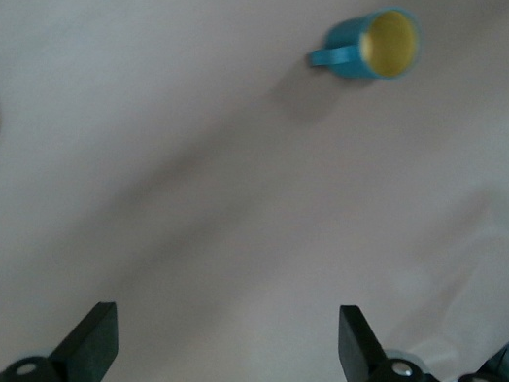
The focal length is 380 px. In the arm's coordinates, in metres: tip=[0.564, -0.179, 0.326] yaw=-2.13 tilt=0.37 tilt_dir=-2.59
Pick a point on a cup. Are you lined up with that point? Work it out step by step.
Cup: at (374, 44)
Spot straight below the gripper: (156, 158)
Gap right in the image: about 0.282 m
Gap up in the image: about 0.135 m
Image right, in the arm's axes = (cos(yaw), sin(yaw)) = (cos(-2.13), sin(-2.13)) = (-0.531, -0.848)
Image up, in the arm's axes = (-sin(yaw), cos(yaw)) = (0.848, -0.531)
Move = gap right * image right + gap up * image up = 0.282 * (-0.531, -0.848) + 0.135 * (0.848, -0.531) = (-0.035, -0.311) m
New position = tip + move = (0.564, -0.179) + (-0.035, -0.311) = (0.529, -0.490) m
Distance to move = sqrt((-0.035)^2 + (-0.311)^2) = 0.313 m
Lined up (within 0.02 m)? 0.313 >= 0.02, so no
